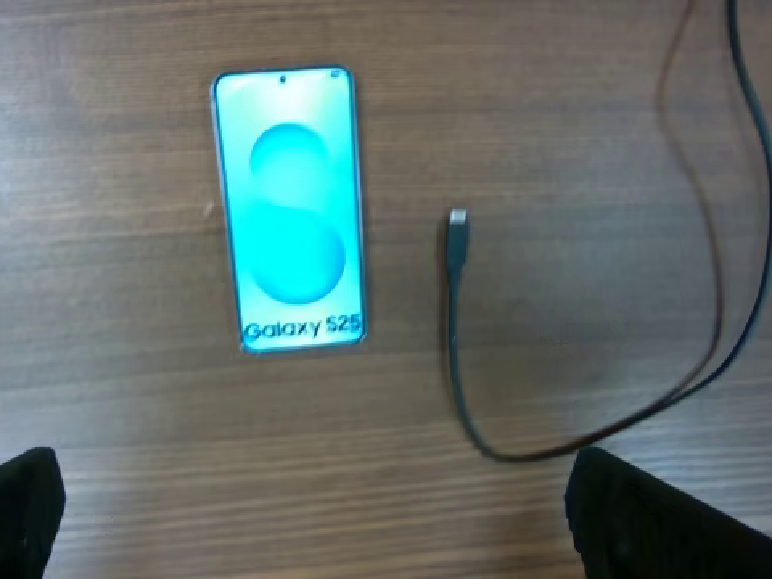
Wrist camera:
Input: In the real world, how long is the phone seen at column 283, row 110? I need it in centimetres. Leave out the unit.
Output: 14.4
Input: How much is the width of the phone seen at column 283, row 110? I need it in centimetres. Leave out the unit.
Output: 7.0
